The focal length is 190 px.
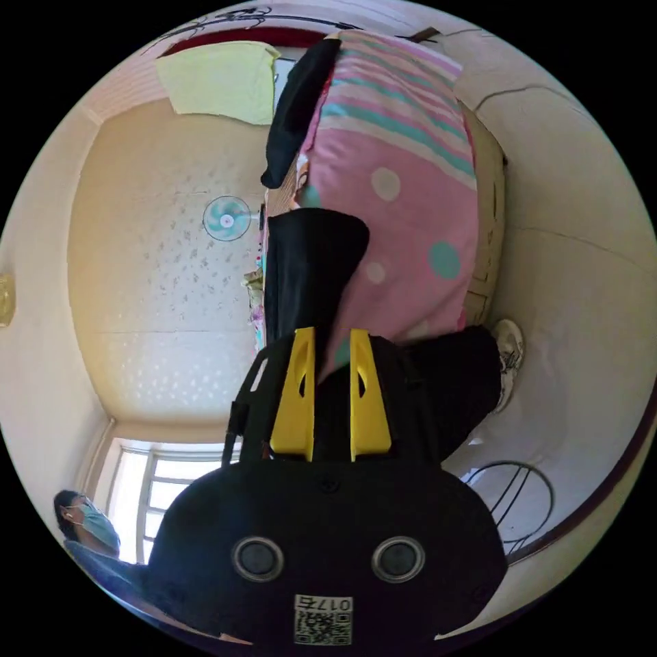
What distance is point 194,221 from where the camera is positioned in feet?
3.895

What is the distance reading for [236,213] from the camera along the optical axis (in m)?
1.115

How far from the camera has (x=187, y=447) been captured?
5.617ft

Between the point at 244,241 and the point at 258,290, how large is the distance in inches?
24.58

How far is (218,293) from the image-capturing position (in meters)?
1.528

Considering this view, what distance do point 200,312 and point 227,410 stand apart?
120.4cm

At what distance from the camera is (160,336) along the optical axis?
56.72 inches

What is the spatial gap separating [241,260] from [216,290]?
0.348m

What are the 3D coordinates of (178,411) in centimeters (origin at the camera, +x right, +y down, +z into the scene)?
(-185.7, 93.5, 179.7)

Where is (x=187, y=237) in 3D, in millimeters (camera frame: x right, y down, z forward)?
(-1195, -821, 1223)

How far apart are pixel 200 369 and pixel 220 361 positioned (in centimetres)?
25.3

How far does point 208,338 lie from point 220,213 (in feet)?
3.743

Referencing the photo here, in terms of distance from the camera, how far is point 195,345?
1.618 m

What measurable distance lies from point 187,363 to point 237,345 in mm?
590

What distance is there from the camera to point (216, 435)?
188.9 centimetres

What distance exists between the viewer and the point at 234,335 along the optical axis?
1734 millimetres

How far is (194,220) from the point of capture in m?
1.180

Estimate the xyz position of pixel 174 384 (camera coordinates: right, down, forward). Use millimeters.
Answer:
(-1719, 552, 1670)
